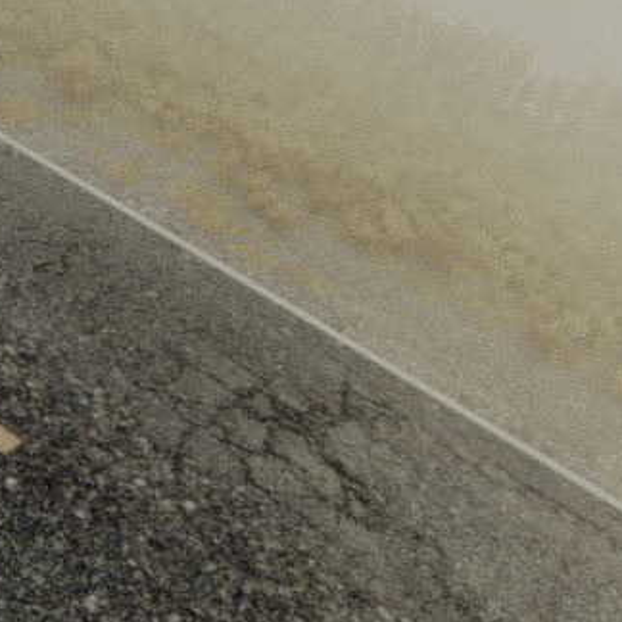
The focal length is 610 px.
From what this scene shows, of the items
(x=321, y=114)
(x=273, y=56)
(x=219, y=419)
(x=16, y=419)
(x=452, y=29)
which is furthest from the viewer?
(x=452, y=29)

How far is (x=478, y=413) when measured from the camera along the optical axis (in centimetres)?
709

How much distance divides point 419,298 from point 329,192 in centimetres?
225

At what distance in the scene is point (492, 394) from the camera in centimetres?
762

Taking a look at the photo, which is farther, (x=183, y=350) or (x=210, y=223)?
(x=210, y=223)

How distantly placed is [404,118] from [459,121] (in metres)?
2.05

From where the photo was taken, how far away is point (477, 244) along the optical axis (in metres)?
10.6

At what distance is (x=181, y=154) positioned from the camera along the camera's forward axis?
1011cm

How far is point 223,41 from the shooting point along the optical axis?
14.6m

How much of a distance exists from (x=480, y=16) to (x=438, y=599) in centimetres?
3452

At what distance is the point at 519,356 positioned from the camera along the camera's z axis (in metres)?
8.50

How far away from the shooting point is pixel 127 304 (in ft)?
21.1

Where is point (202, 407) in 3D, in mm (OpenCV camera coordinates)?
(-1015, 910, 5590)

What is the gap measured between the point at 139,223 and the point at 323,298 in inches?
101

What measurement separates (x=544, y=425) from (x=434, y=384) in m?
1.42

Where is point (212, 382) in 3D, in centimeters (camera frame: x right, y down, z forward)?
(-98, 72, 590)

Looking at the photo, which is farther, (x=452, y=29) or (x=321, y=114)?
(x=452, y=29)

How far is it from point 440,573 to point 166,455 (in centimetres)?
247

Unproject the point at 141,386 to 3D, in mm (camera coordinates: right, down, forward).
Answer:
(-1578, 712, 5552)

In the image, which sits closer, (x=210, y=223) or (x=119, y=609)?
(x=119, y=609)

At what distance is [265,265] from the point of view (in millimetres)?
8139

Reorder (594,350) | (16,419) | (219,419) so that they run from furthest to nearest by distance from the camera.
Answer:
1. (594,350)
2. (219,419)
3. (16,419)

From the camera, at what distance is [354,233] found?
9396 mm
